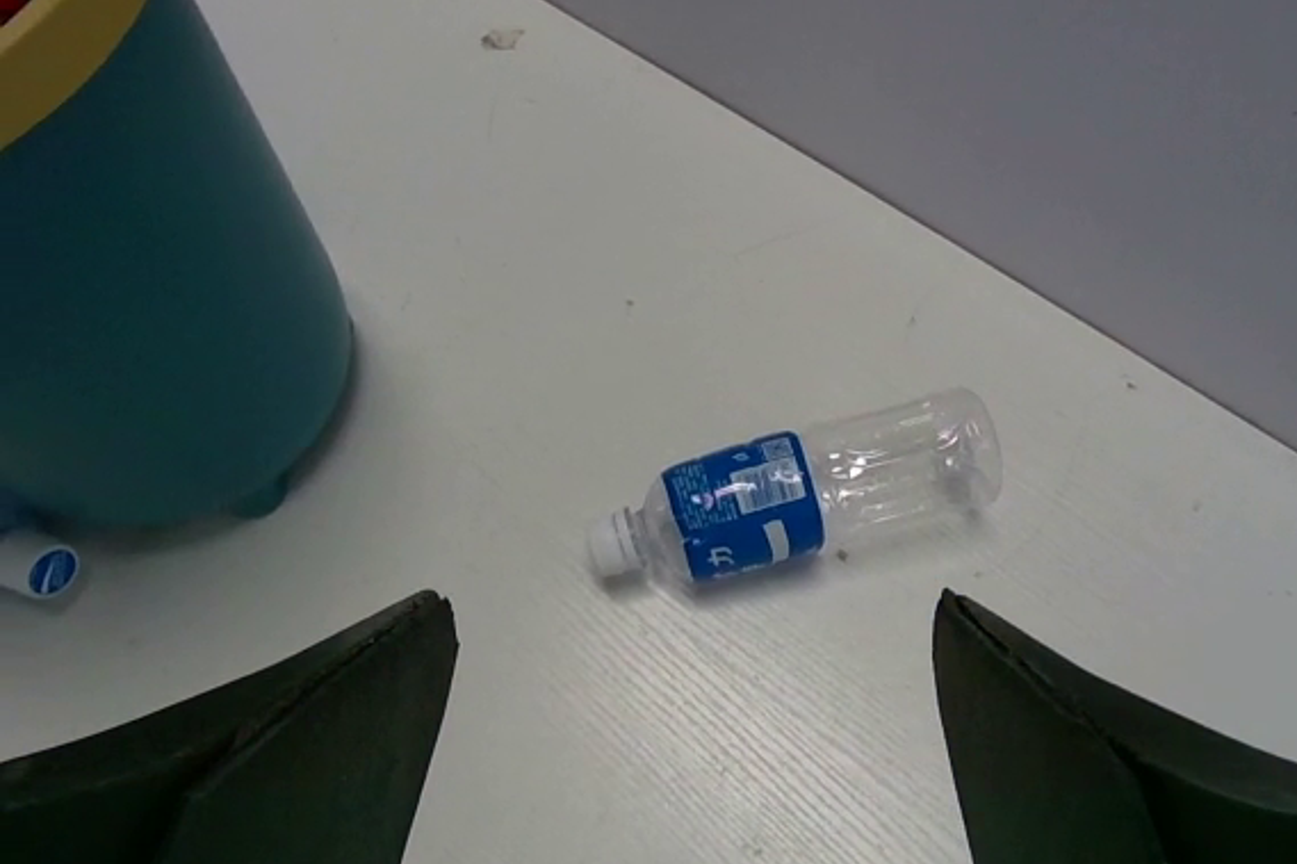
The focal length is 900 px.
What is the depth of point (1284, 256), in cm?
42.9
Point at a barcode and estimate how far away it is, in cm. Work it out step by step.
Position in the image: (771, 484)
Opposite edges: (737, 494), (801, 476)
Span in pixels = √((801 - 737)² + (494 - 476)²) = 66 px
Physical span ≈ 3.2 cm
Depth = focal length × physical span / span in pixels = 900 × 3.2 / 66 = 43.6 cm
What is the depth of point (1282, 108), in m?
0.382
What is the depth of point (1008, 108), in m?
0.474
